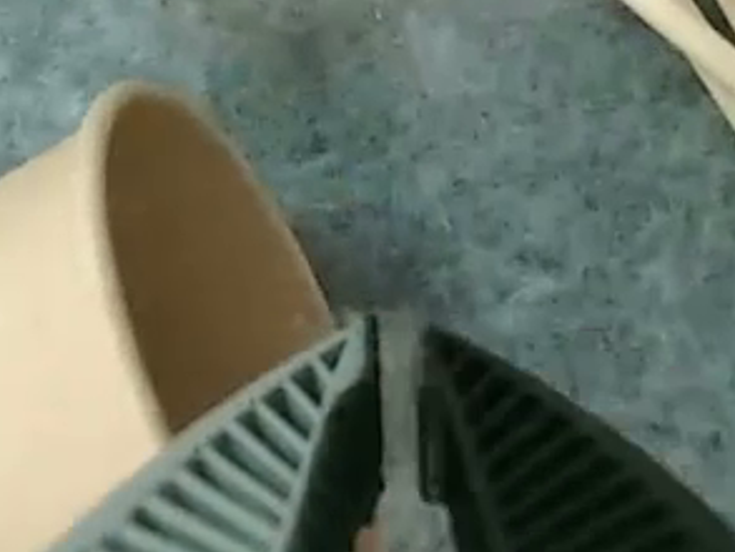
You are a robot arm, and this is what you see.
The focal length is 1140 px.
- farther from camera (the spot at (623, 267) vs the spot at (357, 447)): the spot at (623, 267)
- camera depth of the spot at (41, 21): 19.1 cm
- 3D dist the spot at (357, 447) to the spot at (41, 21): 10.6 cm
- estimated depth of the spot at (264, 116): 18.4 cm
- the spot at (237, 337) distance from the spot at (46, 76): 5.6 cm
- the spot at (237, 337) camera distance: 17.6 cm
